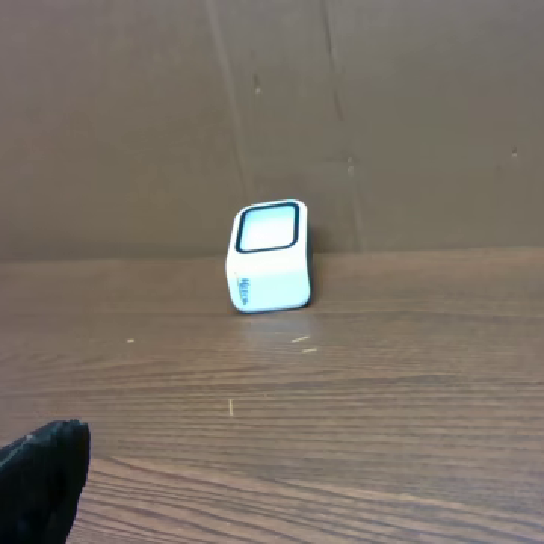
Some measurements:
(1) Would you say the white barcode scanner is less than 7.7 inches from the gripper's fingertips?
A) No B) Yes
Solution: A)
